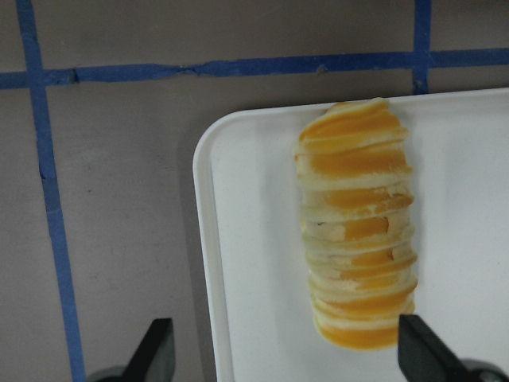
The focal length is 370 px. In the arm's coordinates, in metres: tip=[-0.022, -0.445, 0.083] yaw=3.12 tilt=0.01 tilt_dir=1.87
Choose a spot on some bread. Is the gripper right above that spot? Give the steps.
Bread: pixel (354, 171)
Spot straight below the gripper: (273, 261)
Error right in the image ~ 0.042 m
Error up in the image ~ 0.063 m
Image right, in the arm's axes = (cos(yaw), sin(yaw)) = (cos(3.12), sin(3.12)) = (-1.000, 0.022)
Image up, in the arm's axes = (-sin(yaw), cos(yaw)) = (-0.022, -1.000)
Move = error right * image right + error up * image up = 0.042 * (-1.000, 0.022) + 0.063 * (-0.022, -1.000) = (-0.043, -0.062) m
Goal = tip + move = (-0.022, -0.445) + (-0.043, -0.062) = (-0.065, -0.507) m
Length of the move = sqrt((-0.043)**2 + (-0.062)**2) = 0.075 m
Lined up (within 0.02 m)? 0.075 >= 0.02, so no
